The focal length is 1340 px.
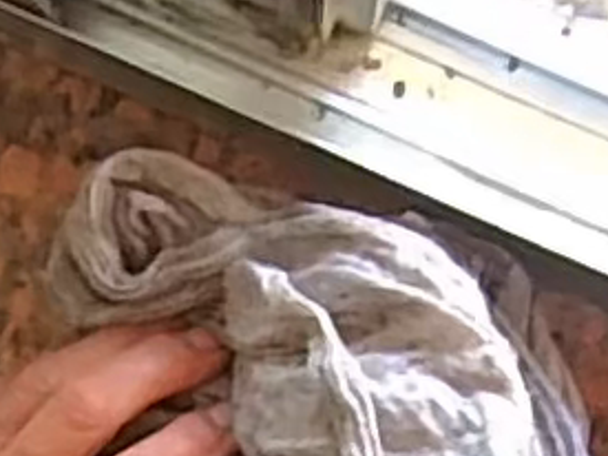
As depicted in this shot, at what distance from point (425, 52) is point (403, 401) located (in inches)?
4.39

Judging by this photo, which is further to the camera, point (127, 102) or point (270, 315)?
point (127, 102)

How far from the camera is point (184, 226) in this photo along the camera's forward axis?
1.304ft

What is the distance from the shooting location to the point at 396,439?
1.170ft

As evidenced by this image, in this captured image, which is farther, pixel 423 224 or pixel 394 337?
pixel 423 224

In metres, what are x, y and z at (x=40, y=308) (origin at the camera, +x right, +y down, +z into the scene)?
(-0.084, 0.026, 0.422)

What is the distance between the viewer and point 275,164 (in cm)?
42.4

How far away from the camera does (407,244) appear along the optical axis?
1.203 feet

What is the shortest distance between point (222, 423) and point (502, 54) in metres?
0.14

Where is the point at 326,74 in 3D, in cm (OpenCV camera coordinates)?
(0.6, -4.5, 40.5)

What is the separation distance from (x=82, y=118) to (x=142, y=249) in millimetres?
53

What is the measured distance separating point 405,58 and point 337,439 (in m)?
0.12

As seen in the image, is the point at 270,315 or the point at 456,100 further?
the point at 456,100

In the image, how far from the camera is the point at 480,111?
0.41m

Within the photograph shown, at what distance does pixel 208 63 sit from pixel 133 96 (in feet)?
0.10

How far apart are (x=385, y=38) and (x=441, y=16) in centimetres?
1.9

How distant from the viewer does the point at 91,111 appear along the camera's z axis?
426mm

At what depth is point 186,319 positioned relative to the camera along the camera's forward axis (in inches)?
15.92

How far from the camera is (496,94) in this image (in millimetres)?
409

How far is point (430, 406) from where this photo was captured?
35.8 centimetres

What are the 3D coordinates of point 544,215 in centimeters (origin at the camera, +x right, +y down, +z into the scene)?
(7.1, -0.3, 40.2)
